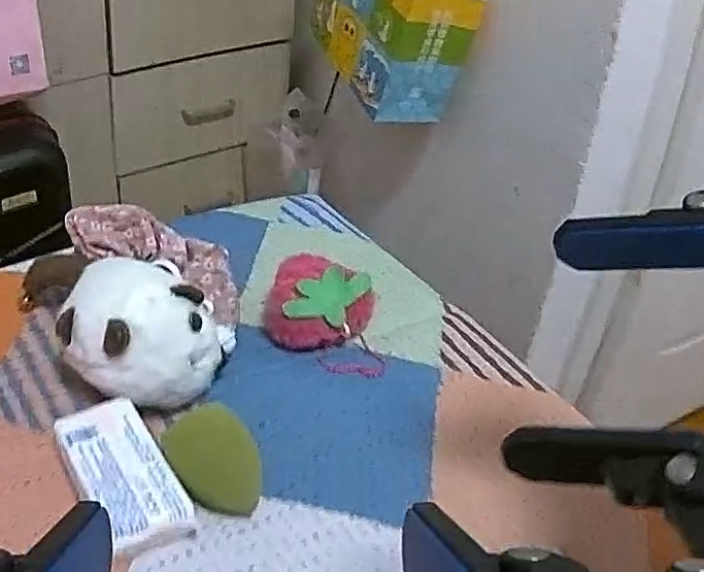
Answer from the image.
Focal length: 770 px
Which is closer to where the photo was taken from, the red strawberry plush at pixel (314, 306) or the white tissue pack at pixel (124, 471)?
white tissue pack

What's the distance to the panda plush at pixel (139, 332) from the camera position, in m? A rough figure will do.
0.34

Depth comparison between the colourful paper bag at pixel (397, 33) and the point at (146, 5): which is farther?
point at (146, 5)

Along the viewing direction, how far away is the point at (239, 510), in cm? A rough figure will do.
34

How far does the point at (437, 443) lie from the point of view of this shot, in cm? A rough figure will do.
40

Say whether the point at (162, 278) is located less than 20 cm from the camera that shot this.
no

